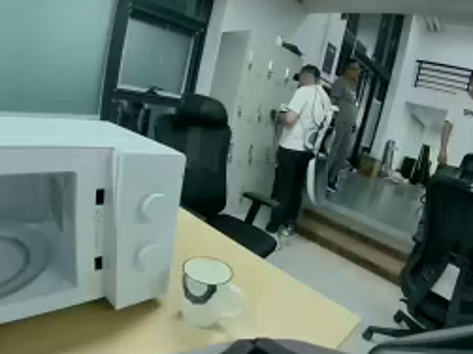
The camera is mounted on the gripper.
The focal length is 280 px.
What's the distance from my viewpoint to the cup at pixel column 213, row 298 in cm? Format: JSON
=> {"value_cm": 38.2}
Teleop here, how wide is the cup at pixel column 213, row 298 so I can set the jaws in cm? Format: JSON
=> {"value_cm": 8.2}
